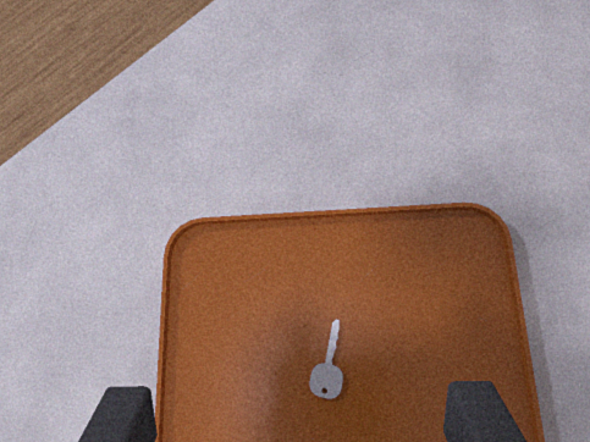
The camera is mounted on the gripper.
Question: I'd like the distance from the camera to the key at pixel (x=327, y=370). I need it in inches.
Answer: ~13.0 in

Question: What's the distance from my viewpoint to point (x=403, y=120)? I need it in inches.
Answer: ~15.1 in

Question: Point (x=448, y=14) and the tray at pixel (x=390, y=353): which one is nearer to the camera?
Answer: the tray at pixel (x=390, y=353)

Question: Estimate how far from the lens point (x=544, y=105) is. I need it in inches.
Answer: ~14.7 in

Question: Give me the range from the camera to point (x=347, y=9). I need it in inches.
Answer: ~16.4 in

Question: Find the depth of point (x=37, y=239). I need it in inches.
Answer: ~15.3 in

Question: Quick one: depth of point (x=17, y=384)? I need it in inches.
Answer: ~14.1 in

